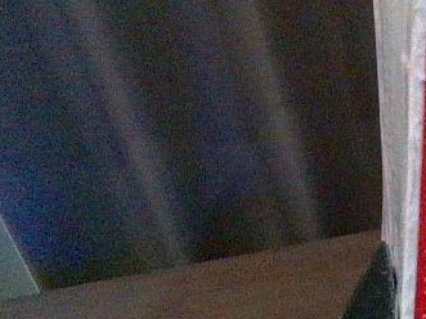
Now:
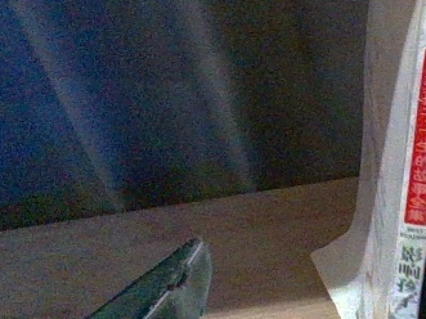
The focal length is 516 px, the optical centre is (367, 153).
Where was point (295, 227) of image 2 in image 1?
hidden
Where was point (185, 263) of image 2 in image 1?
on the gripper
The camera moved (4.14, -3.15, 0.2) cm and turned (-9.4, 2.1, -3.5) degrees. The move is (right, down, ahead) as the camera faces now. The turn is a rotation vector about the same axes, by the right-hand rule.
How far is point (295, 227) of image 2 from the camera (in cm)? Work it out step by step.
Match in image 1: hidden, so can't triangulate
Depth by eye ≈ 40.2 cm
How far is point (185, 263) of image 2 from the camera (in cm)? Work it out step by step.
Match in image 1: it moves with the camera, so can't triangulate
Depth by eye ≈ 8.9 cm
